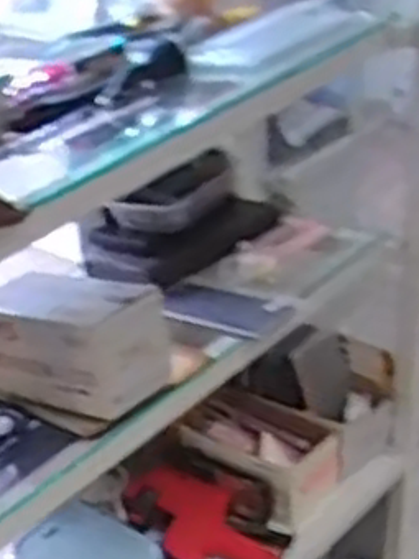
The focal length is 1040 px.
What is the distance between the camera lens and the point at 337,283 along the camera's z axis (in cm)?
118.3

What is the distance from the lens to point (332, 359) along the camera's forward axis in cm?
133.8

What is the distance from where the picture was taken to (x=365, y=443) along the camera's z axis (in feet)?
4.349

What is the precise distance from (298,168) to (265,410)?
1.036 m

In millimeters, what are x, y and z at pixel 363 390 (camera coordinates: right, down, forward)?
(194, 141, 1330)

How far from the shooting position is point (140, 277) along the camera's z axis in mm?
1222

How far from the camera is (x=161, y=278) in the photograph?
1.300 meters

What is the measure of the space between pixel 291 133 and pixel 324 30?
3.184ft

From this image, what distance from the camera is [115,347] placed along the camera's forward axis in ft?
3.069

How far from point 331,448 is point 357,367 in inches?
4.77

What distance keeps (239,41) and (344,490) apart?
0.573 meters

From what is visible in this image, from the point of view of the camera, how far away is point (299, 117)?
6.864ft

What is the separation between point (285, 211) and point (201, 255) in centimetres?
11.8

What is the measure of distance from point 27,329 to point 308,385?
1.501 feet

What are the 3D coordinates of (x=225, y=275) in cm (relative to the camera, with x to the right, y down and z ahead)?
(1.8, -0.4, 121.0)

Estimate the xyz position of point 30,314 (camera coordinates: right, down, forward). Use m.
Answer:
(-0.169, 0.033, 0.980)

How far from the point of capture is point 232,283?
1199mm

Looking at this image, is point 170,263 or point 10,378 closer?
point 10,378

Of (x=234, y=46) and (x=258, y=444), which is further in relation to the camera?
(x=258, y=444)

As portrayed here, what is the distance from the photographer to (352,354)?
135.2cm
